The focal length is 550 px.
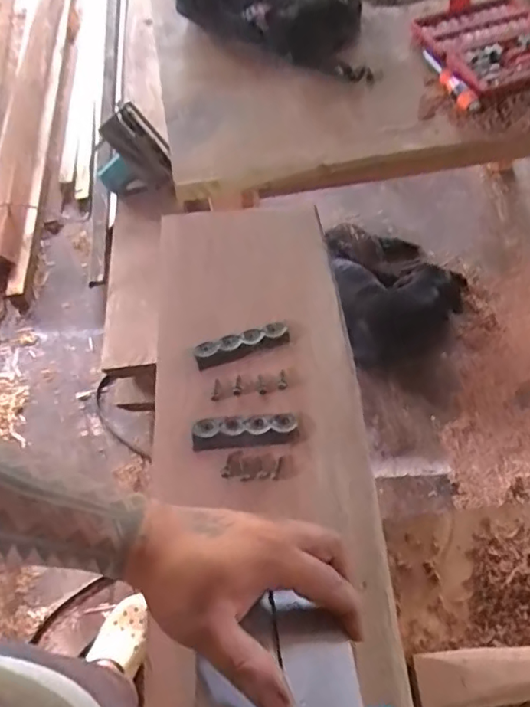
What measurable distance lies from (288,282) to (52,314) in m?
1.248

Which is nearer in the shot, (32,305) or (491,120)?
(491,120)

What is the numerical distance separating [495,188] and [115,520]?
216.2cm

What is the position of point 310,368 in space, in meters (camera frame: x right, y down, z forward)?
(0.051, 0.017, 0.607)

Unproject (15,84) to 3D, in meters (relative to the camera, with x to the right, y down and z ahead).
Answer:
(-0.982, -1.060, 2.222)

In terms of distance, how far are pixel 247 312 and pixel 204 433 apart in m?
0.207

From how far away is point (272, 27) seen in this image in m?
1.102

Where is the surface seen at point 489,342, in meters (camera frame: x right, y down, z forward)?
(0.693, -0.032, 1.670)

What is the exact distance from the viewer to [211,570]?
0.333 m

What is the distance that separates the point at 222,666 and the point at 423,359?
4.717ft

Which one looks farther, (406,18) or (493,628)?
(406,18)

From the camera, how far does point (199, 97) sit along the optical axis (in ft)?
3.481

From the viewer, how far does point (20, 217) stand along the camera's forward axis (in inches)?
69.33

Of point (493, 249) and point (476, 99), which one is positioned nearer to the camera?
point (476, 99)

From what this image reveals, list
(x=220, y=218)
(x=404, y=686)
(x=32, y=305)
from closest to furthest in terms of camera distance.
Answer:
(x=404, y=686)
(x=220, y=218)
(x=32, y=305)

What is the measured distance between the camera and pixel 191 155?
0.949m

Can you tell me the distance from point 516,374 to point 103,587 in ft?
4.189

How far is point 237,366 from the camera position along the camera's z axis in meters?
0.608

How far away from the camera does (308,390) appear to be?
589 mm

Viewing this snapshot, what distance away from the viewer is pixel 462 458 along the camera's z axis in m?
1.476

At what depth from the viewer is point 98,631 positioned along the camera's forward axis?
4.239 ft

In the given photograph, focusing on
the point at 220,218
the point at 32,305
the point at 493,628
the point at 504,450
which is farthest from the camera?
the point at 32,305

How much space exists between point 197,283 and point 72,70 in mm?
2252
